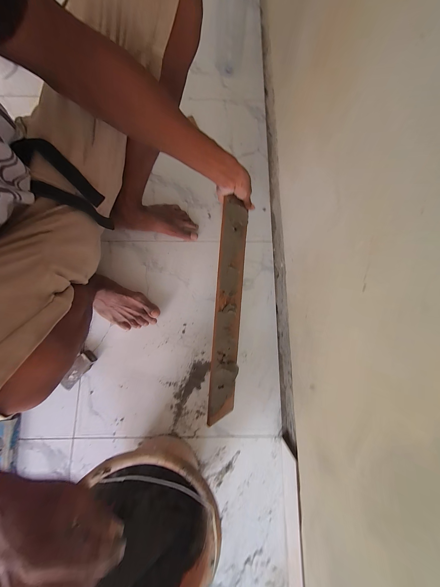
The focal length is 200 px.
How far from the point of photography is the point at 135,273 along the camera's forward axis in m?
0.559

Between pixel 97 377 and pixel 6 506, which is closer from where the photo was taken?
pixel 6 506

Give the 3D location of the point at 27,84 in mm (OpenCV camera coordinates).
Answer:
(-557, -605, 585)

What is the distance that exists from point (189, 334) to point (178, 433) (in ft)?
0.767

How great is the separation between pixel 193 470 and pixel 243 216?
0.492m

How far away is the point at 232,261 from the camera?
44.3 cm

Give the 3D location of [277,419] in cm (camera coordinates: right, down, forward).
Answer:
(14.1, 31.1, 49.9)

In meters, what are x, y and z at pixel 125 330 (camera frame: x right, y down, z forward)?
(-0.245, 0.095, 0.523)

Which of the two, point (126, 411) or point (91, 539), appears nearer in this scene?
point (91, 539)

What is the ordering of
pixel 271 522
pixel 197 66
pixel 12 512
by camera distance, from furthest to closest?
pixel 197 66, pixel 271 522, pixel 12 512

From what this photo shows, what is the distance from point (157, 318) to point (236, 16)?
947 mm

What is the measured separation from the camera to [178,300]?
0.546 metres

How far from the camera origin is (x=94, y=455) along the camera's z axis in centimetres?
46.0

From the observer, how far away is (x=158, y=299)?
0.544m

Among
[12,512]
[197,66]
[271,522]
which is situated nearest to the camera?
[12,512]

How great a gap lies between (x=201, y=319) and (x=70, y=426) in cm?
40.4

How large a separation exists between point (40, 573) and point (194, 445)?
333 millimetres

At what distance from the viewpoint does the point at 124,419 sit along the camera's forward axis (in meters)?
0.492

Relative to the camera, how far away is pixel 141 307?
508mm

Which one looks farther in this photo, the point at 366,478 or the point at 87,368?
the point at 87,368

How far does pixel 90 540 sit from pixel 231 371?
29.9 cm

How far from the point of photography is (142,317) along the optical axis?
1.678ft

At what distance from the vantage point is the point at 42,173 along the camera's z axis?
11.40 inches
